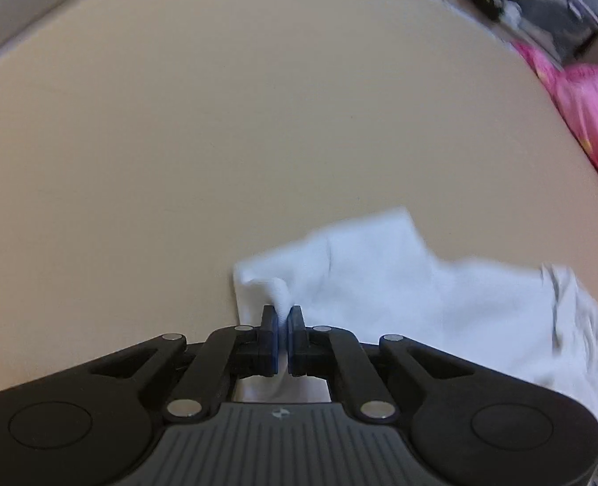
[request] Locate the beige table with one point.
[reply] (160, 137)
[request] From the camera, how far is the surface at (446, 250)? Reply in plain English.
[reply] About 24.6 centimetres from the camera.
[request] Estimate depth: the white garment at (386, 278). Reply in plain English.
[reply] It's 20.1 centimetres away.
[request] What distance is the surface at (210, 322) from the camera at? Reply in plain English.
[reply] Approximately 16.2 centimetres.
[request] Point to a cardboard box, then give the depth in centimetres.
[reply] This photo doesn't show any cardboard box.
